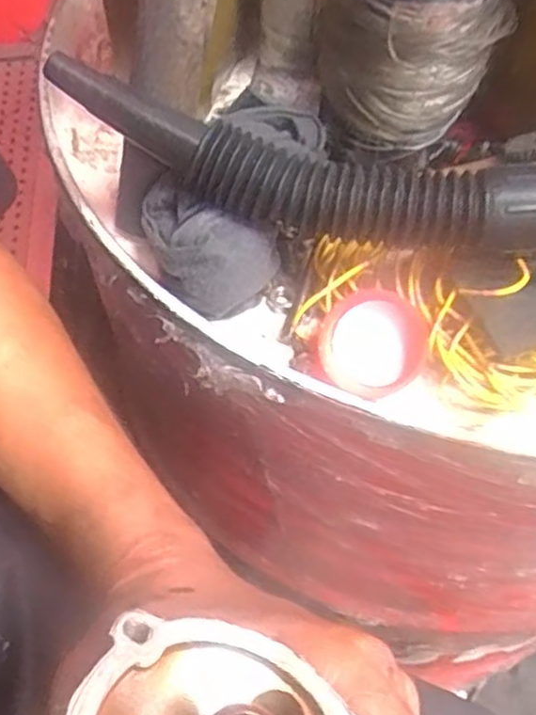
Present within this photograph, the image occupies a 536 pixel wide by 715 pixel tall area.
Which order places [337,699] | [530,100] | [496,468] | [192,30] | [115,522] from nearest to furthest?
[337,699], [115,522], [192,30], [496,468], [530,100]

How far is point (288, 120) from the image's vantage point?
359 mm

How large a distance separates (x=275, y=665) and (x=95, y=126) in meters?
0.333

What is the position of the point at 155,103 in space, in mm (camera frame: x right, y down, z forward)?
(-49, -109, 300)

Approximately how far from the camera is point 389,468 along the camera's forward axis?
1.122 ft

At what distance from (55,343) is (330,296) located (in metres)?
0.127

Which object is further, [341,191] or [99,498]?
[341,191]

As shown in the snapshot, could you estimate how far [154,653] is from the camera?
0.550ft

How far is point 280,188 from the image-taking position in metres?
0.297

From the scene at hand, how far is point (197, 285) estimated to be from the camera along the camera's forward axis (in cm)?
31.5

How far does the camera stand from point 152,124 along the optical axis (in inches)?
11.67

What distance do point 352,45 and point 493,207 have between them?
0.349 feet

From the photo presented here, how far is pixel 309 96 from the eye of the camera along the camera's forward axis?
37.6cm

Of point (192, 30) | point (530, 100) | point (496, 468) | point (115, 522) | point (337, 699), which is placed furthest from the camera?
point (530, 100)

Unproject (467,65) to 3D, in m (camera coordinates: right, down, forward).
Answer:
(0.092, -0.136, 0.340)

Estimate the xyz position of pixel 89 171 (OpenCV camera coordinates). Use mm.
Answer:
(-103, -107, 399)

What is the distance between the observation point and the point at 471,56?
13.27 inches

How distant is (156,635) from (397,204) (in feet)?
0.654

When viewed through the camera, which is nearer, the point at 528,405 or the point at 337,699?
the point at 337,699

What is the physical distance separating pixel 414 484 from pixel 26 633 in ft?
0.636

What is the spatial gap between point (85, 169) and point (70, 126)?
3.8 cm

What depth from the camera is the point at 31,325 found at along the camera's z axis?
30.5cm

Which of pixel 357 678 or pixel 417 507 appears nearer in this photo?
pixel 357 678
